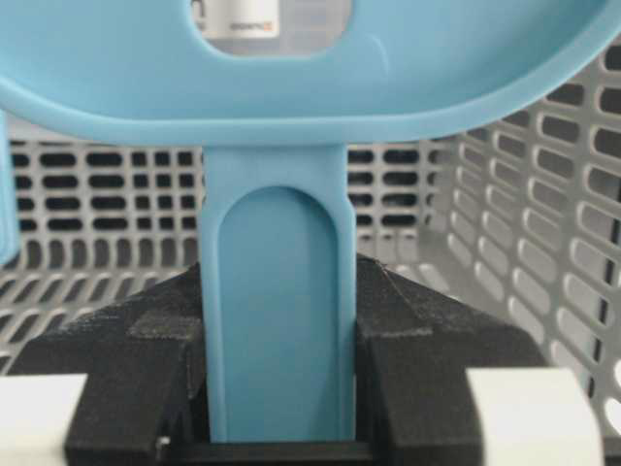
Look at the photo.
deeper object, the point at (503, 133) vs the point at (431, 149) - the point at (431, 149)
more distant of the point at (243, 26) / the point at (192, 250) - the point at (192, 250)
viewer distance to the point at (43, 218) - 384mm
